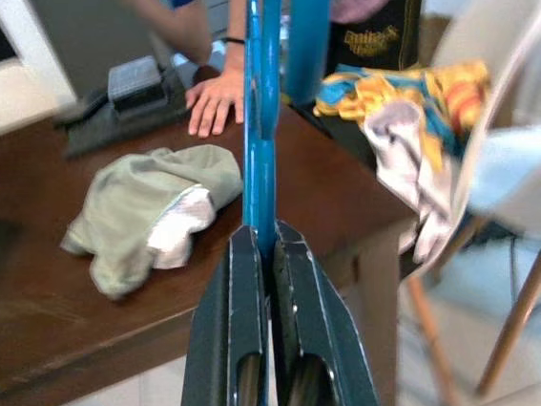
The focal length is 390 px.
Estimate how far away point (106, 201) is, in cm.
35.7
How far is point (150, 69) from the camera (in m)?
0.647
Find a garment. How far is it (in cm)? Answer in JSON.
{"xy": [150, 200], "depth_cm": 34.1}
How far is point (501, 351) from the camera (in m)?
0.724
